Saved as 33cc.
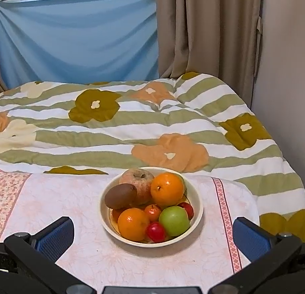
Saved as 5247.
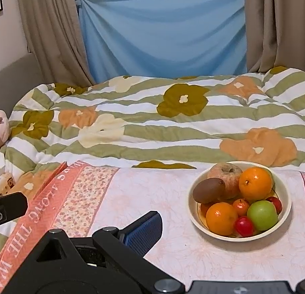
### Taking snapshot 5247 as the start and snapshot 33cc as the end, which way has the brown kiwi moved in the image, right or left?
left

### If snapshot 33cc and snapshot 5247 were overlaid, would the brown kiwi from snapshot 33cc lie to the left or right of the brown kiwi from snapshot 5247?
left

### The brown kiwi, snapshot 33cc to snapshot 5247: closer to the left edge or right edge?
right edge

